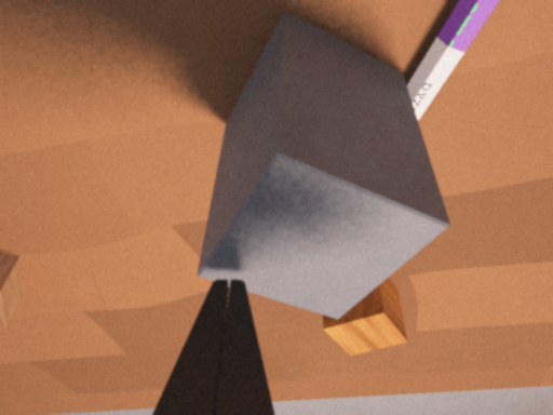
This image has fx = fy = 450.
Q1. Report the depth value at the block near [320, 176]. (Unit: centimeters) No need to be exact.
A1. 9 centimeters

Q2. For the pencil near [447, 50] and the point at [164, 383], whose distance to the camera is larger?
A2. the point at [164, 383]

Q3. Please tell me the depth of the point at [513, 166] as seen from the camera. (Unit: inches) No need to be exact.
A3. 7 inches

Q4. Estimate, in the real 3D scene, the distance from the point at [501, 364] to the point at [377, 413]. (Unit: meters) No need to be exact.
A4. 1.95 meters

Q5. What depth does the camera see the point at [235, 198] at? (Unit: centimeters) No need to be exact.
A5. 11 centimeters

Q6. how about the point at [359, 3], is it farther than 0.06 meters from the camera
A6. yes

